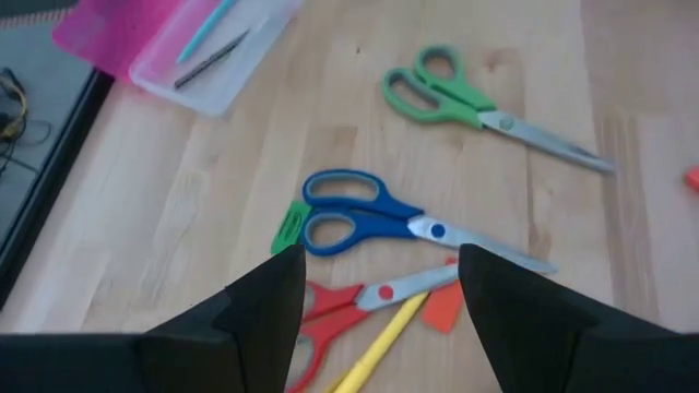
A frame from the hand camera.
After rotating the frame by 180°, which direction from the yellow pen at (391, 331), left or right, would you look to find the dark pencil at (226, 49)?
right
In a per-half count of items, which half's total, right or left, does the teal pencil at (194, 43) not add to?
right
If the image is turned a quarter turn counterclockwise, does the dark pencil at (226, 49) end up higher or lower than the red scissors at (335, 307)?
lower
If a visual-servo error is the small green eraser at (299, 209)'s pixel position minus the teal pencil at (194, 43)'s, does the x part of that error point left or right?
right
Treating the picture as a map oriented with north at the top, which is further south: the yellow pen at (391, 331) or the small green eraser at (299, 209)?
the yellow pen
